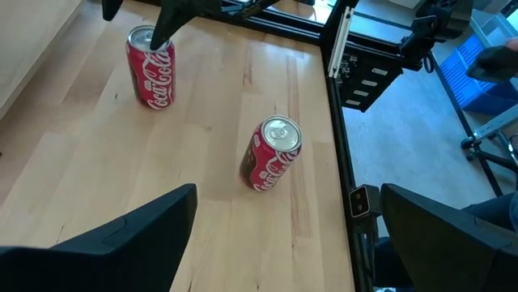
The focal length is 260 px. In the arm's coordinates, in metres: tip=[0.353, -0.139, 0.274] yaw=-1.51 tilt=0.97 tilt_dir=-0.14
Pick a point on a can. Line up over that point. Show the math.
Can: pixel (272, 152)
Going straight down, the gripper lands at: (208, 282)
Error right in the picture ≈ 0.050 m
Error up in the picture ≈ 0.132 m
Picture right, in the arm's axes = (cos(yaw), sin(yaw)) = (cos(-1.51), sin(-1.51)) = (0.061, -0.998)
Picture up, in the arm's axes = (-sin(yaw), cos(yaw)) = (0.998, 0.061)
Move = error right · picture right + error up · picture up = 0.050 · (0.061, -0.998) + 0.132 · (0.998, 0.061) = (0.135, -0.042) m
New position = tip + move = (0.353, -0.139) + (0.135, -0.042) = (0.488, -0.181) m
Length of the move = √(0.135² + (-0.042)²) = 0.141 m
Lined up before the move (within 0.02 m)? 0.141 ≥ 0.02, so no
